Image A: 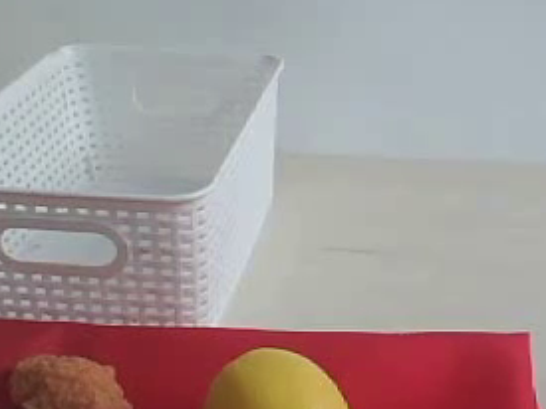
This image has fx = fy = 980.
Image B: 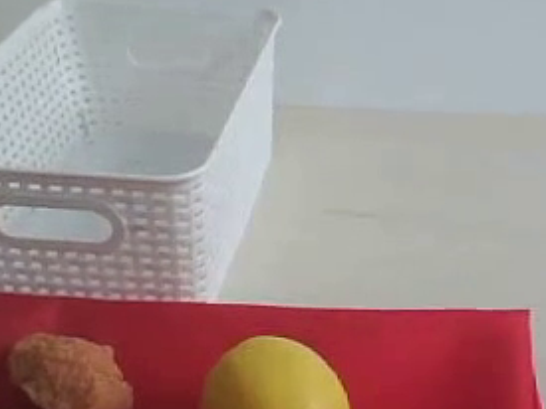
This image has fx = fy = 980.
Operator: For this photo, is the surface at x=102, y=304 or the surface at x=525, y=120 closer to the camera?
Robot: The surface at x=102, y=304.
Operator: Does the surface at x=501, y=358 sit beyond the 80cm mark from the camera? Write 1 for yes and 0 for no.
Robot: 0
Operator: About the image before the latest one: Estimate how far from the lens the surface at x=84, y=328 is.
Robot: The depth is 48.5cm.
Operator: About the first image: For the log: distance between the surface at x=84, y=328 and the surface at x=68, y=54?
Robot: Looks like 22.5cm.
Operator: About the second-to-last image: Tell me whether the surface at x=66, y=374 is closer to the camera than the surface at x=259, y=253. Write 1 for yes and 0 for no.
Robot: 1
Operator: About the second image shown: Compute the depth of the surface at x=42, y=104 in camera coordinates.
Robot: Close to 61.5cm.
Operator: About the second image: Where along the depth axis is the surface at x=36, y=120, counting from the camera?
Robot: The depth is 60.5cm.
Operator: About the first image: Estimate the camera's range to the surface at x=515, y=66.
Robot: Depth: 65.7cm.
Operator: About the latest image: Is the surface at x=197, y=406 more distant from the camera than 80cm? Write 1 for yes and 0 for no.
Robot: 0
